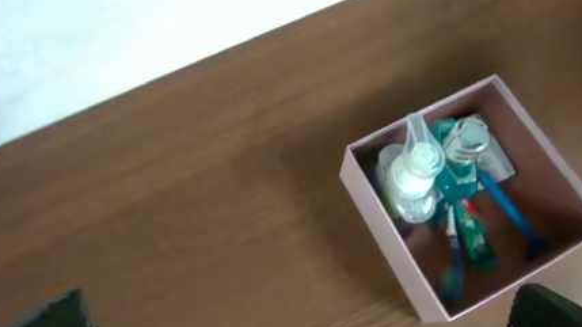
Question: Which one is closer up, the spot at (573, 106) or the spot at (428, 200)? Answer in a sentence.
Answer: In the comparison between the spot at (573, 106) and the spot at (428, 200), the closer to the camera is the spot at (428, 200).

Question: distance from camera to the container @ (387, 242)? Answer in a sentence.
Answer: In this image, the depth of the container @ (387, 242) is roughly 0.463m.

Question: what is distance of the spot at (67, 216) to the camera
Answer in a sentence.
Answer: The camera is separated from the spot at (67, 216) by 0.539m.

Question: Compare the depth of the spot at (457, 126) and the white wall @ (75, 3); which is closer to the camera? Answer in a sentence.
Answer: Of the two, the spot at (457, 126) and the white wall @ (75, 3), the one nearest the camera is the spot at (457, 126).

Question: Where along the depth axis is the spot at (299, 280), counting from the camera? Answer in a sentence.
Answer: The photo places the spot at (299, 280) at a depth of 0.499m.

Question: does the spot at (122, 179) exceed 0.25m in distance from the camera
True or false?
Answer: true

